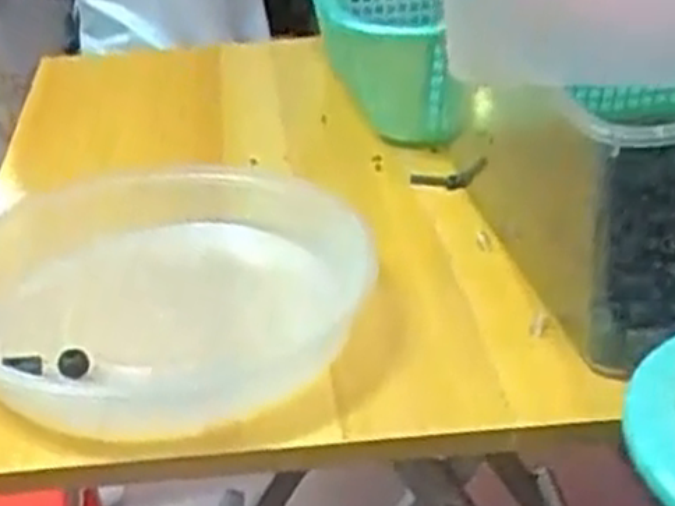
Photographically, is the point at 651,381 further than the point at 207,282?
No

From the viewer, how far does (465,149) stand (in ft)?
2.619

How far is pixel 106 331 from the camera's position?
601 millimetres

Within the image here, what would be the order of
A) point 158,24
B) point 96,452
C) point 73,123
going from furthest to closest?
1. point 158,24
2. point 73,123
3. point 96,452

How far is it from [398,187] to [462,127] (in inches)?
3.65

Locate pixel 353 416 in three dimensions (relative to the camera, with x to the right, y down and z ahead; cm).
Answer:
(0.8, 7.8, 52.0)

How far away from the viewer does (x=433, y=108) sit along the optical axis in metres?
0.824

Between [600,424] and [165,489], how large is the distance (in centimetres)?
72.5

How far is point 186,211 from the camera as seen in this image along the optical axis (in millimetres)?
700

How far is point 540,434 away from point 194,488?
69.0 cm

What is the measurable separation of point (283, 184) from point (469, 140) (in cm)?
18.6

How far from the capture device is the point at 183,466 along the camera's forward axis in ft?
1.667

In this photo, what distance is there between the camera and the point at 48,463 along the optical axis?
506 millimetres

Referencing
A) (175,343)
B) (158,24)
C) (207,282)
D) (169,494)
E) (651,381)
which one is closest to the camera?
(651,381)

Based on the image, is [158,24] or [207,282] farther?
[158,24]

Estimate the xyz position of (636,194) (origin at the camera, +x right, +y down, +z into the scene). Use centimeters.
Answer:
(18.3, -3.6, 67.6)

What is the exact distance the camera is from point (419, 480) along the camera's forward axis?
28.96 inches

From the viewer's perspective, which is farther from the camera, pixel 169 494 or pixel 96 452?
pixel 169 494

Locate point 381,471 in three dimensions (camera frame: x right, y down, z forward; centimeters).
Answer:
(4.2, 20.8, 103.7)

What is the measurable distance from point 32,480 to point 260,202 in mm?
246

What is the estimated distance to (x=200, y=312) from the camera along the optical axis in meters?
0.625

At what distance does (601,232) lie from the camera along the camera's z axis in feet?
2.224

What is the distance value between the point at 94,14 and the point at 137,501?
44.44 inches
